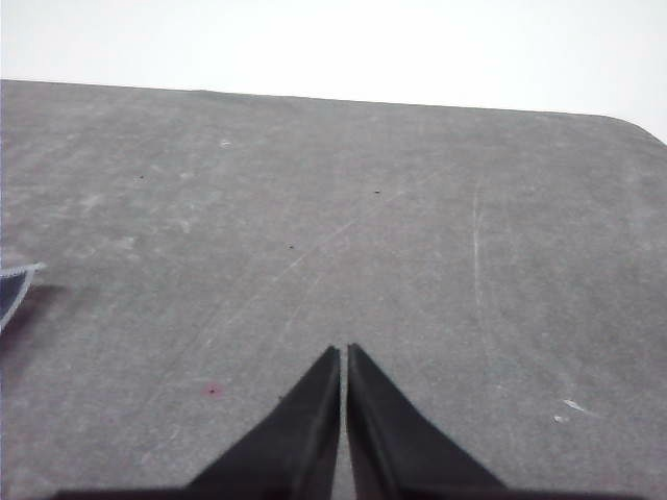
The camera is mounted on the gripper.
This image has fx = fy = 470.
For pixel column 436, row 186 versus the cloth near column 16, row 286, closer to the camera is the cloth near column 16, row 286.
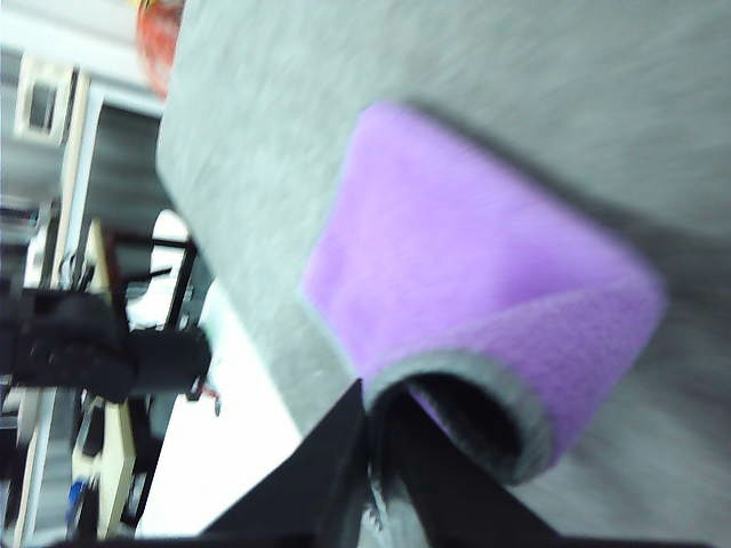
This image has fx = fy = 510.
For pixel column 252, row 414 versus the cloth near column 457, row 275, closer to the camera is the cloth near column 457, row 275.
